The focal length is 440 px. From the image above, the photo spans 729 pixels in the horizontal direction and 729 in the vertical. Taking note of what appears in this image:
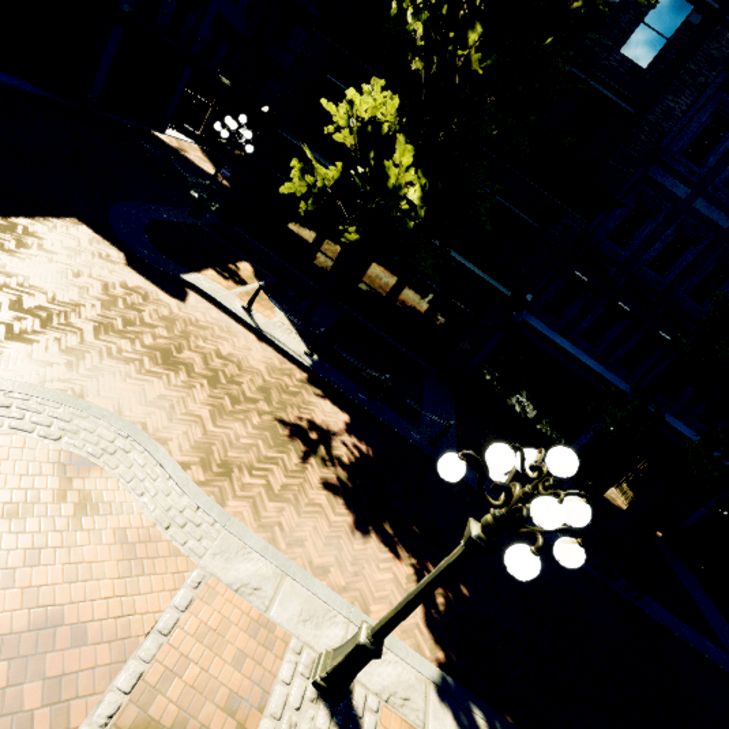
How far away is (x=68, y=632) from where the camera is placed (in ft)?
12.5

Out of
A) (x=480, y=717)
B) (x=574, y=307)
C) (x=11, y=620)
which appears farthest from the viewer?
(x=574, y=307)

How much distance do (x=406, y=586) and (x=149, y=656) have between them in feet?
13.5

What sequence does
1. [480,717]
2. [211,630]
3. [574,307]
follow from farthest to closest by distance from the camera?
[574,307], [480,717], [211,630]

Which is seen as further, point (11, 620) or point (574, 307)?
point (574, 307)

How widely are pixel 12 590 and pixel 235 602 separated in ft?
7.05

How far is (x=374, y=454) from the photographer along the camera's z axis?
380 inches

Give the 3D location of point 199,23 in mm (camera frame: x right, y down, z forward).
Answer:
(-7877, -16241, 19874)

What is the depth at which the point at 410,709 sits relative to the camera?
5286 mm

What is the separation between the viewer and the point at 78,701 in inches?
138

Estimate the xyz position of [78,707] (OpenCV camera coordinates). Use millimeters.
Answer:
(-2316, 2765, 3486)

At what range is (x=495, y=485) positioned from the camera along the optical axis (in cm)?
386

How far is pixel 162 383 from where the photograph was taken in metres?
7.28

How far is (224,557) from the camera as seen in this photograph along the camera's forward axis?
5295mm

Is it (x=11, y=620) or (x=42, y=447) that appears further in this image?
(x=42, y=447)

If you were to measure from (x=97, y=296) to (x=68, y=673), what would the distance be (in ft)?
21.3

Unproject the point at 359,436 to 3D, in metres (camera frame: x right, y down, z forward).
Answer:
(-0.15, 1.61, 9.87)

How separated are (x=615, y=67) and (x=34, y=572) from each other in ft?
57.8

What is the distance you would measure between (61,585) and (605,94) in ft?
55.7

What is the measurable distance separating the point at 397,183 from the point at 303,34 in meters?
21.1

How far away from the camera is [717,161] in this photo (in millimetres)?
13699

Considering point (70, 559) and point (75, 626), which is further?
point (70, 559)

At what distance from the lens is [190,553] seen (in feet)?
16.6
